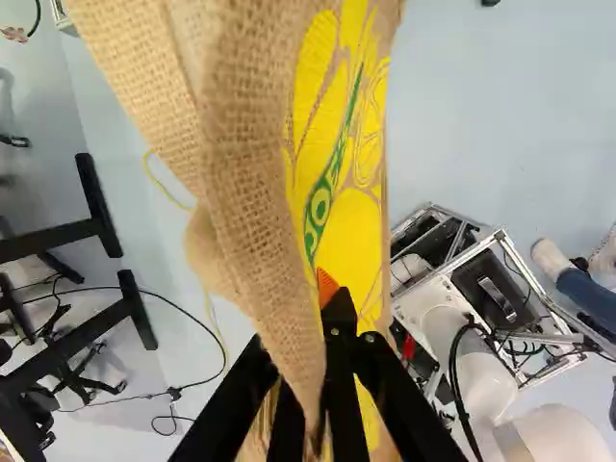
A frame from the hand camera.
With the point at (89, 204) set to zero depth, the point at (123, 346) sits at 1.3 feet.
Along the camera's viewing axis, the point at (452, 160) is 3.4 feet out.
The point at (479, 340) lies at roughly 1.7 feet from the camera.
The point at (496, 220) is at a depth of 3.5 feet.
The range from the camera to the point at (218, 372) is 5.2 feet.
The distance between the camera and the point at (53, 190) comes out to 4.1 feet.
